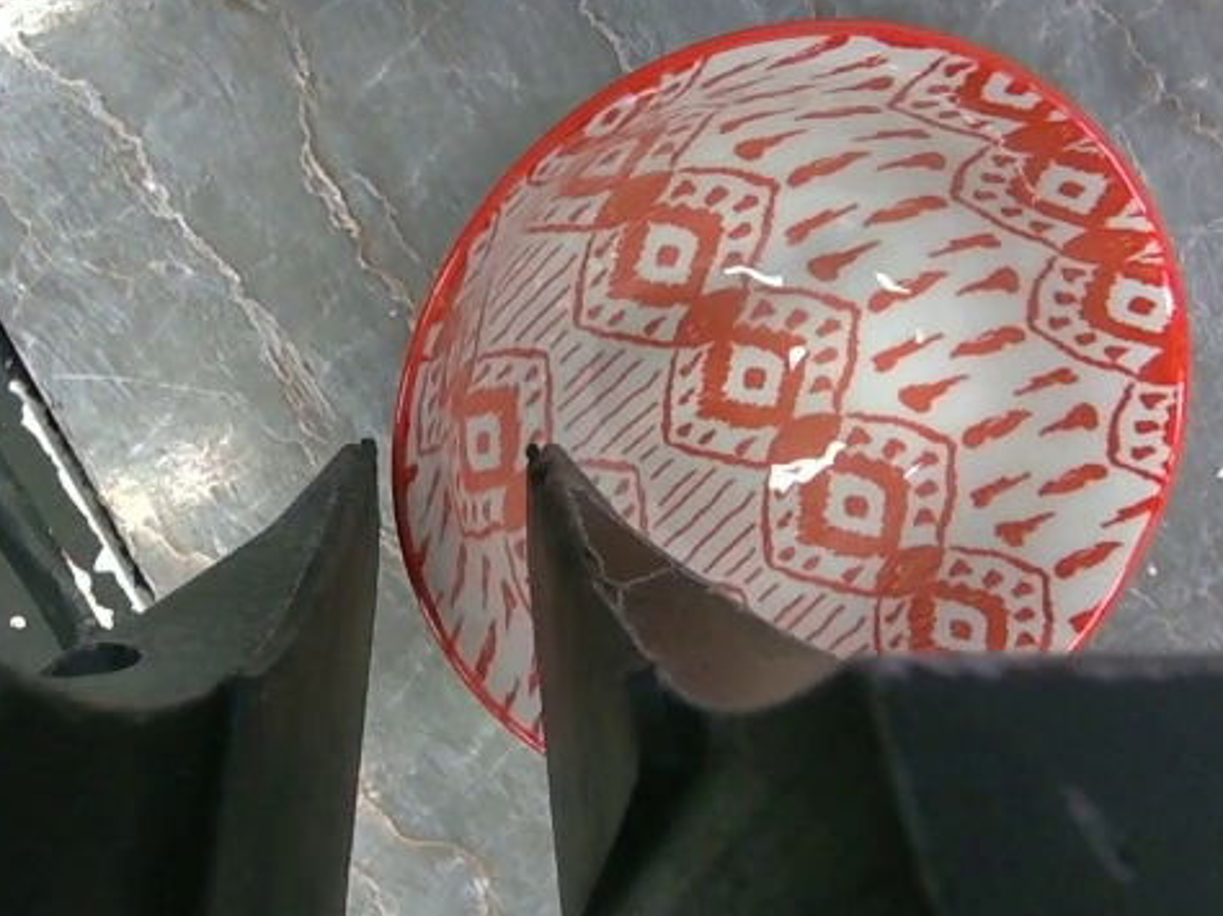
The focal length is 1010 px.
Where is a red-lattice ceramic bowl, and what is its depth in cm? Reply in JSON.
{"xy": [826, 390], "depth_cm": 18.8}
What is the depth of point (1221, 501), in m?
0.22
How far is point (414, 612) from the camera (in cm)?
20.4
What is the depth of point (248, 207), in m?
0.18
